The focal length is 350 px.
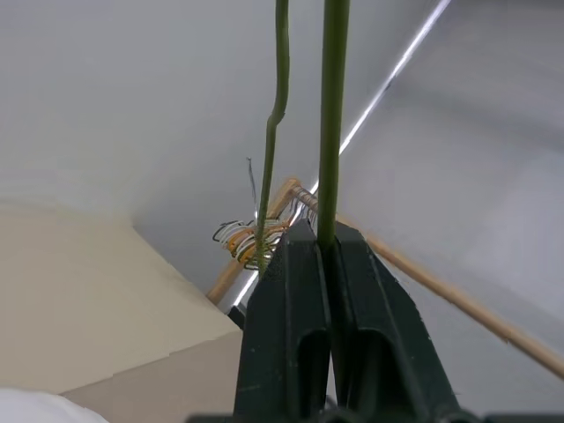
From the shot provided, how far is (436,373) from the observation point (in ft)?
0.191

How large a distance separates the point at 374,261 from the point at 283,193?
2.374 feet

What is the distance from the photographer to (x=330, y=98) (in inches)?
2.61

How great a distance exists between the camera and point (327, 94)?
0.066 meters

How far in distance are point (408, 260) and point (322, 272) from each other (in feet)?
2.342

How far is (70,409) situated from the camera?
290mm

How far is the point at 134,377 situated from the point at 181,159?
0.548 metres

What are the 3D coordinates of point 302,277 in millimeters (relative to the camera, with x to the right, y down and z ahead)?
(4, 13, 69)

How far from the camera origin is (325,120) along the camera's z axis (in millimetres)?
69

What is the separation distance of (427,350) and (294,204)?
2.422 ft

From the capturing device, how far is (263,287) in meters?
0.071

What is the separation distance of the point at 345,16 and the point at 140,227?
34.82 inches

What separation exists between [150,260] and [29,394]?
0.469 meters

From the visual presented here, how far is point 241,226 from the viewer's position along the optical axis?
0.698 metres

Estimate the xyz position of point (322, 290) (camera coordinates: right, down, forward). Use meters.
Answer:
(0.008, 0.015, 0.066)

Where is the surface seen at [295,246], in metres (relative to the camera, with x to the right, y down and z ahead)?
(0.003, 0.007, 0.076)

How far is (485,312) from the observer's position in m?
0.652

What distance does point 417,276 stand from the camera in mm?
717
